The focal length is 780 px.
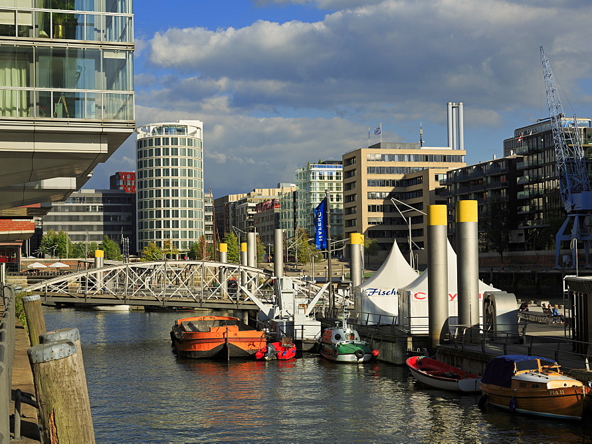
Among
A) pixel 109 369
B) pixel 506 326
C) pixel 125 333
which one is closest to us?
pixel 506 326

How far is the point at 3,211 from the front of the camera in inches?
2359

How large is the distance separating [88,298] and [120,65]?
3292 centimetres

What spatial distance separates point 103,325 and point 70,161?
1609 inches

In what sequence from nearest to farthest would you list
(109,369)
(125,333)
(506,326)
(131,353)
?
(506,326), (109,369), (131,353), (125,333)

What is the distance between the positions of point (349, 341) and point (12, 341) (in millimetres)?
27520

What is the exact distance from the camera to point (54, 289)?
62.1m

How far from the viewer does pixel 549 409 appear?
2376 centimetres

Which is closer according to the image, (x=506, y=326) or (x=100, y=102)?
(x=100, y=102)

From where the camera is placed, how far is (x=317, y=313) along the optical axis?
61000 mm

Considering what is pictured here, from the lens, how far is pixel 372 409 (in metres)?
28.2

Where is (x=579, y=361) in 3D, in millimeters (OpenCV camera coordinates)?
(9432, 4662, 26066)

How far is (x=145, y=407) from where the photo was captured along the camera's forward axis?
29605 millimetres

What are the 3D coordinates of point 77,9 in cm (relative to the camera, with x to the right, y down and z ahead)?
(-801, -778, 2840)

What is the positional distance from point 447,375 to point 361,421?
581 centimetres

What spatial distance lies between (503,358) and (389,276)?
2468cm

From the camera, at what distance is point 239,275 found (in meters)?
77.0

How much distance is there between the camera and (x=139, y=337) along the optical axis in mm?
57426

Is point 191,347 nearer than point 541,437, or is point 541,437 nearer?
point 541,437

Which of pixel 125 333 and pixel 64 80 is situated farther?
pixel 125 333

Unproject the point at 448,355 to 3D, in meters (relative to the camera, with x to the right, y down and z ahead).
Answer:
(6.49, 5.69, 33.16)

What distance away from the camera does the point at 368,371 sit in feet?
125

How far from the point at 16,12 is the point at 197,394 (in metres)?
16.6
